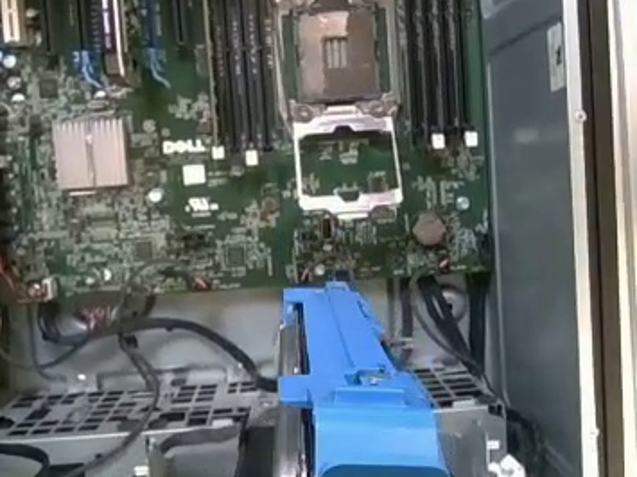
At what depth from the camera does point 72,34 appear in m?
0.437

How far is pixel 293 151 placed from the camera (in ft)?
1.469

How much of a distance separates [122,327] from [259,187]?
0.125m

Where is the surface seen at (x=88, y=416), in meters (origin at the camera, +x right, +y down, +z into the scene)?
(-0.135, 0.105, 0.410)

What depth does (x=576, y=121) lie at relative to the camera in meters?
0.313

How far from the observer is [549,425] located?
379mm

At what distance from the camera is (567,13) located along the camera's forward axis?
12.21 inches

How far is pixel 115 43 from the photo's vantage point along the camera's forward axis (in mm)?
371

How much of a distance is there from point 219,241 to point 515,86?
20.0 cm

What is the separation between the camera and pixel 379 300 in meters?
0.478

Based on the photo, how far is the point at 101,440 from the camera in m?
0.377

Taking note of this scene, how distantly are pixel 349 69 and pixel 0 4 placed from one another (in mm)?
220

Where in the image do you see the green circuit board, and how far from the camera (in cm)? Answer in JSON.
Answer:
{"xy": [246, 69], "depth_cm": 44.3}

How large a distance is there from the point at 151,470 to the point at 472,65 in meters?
0.307

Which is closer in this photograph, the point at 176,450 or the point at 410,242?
the point at 176,450

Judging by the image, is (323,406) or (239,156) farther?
(239,156)

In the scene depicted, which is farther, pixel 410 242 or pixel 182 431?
pixel 410 242

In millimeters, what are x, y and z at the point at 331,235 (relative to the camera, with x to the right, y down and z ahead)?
(7, -2, 450)
